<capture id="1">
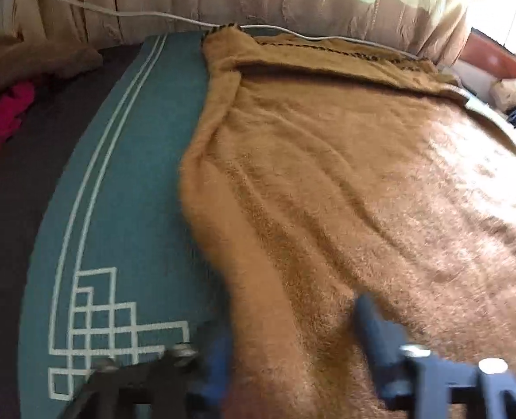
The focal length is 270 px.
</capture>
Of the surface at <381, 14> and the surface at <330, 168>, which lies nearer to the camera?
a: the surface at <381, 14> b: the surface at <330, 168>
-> b
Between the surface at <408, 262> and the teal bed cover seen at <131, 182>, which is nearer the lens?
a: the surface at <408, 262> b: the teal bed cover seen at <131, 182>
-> a
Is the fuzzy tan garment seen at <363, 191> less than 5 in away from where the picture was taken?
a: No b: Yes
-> a
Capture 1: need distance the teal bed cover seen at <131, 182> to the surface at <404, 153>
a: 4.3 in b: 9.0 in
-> b
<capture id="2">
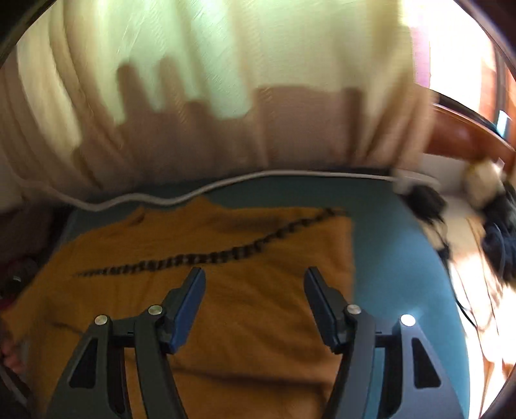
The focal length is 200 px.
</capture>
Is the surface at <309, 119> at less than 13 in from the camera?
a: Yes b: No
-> a
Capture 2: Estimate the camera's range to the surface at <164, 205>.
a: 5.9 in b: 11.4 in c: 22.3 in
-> b
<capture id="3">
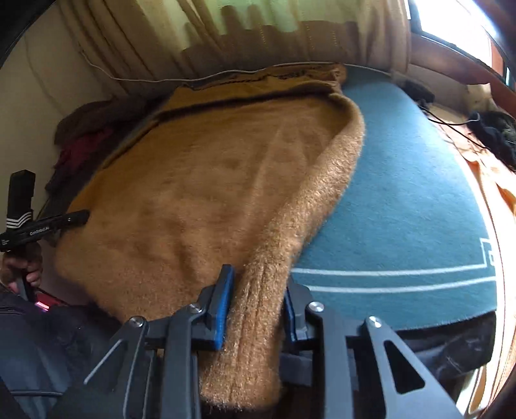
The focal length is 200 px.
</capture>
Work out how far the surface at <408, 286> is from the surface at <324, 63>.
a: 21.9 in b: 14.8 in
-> a
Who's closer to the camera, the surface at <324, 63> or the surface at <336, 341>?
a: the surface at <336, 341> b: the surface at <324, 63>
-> a
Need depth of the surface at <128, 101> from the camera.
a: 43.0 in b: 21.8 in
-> b
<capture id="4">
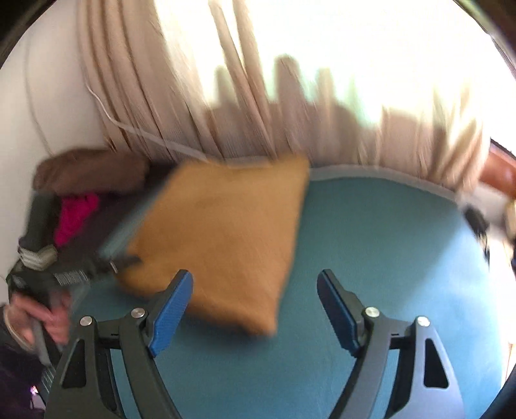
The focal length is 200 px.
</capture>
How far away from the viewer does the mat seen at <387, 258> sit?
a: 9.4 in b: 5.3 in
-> a
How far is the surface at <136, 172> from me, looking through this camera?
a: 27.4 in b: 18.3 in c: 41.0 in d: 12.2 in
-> b
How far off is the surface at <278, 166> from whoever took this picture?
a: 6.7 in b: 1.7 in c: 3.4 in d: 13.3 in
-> d
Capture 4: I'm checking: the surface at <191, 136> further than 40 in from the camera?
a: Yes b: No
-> b
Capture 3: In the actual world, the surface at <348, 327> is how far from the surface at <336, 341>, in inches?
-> 0.5 in
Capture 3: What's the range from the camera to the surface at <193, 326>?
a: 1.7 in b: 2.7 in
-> b
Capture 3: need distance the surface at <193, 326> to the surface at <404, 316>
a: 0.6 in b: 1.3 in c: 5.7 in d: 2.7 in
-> c
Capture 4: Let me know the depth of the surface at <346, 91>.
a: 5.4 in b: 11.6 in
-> b
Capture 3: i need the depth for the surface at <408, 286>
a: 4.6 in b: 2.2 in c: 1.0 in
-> a
